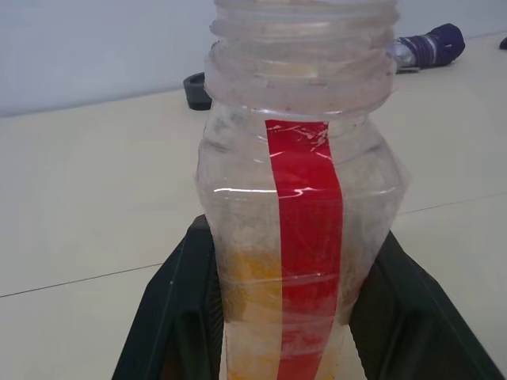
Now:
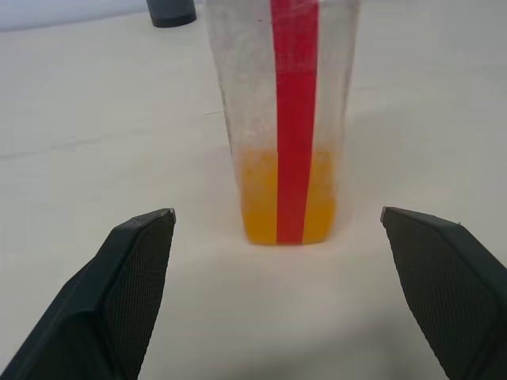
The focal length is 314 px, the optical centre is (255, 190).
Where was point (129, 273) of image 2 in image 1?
on the gripper
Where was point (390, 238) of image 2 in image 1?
on the gripper
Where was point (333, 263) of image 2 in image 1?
out of view
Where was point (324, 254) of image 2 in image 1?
out of view
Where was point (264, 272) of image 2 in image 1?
out of view
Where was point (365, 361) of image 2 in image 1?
out of view
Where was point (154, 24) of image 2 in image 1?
[191, 106]
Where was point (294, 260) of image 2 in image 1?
out of view
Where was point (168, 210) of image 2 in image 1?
on the gripper
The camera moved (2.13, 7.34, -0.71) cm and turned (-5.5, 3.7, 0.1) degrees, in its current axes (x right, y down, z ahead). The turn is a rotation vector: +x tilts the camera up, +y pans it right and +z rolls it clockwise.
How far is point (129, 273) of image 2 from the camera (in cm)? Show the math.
Same point in image 1: it moves with the camera, so can't triangulate
Estimated depth ~ 6.7 cm
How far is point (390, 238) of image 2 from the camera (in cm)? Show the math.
Same point in image 1: it moves with the camera, so can't triangulate
Estimated depth ~ 9.8 cm
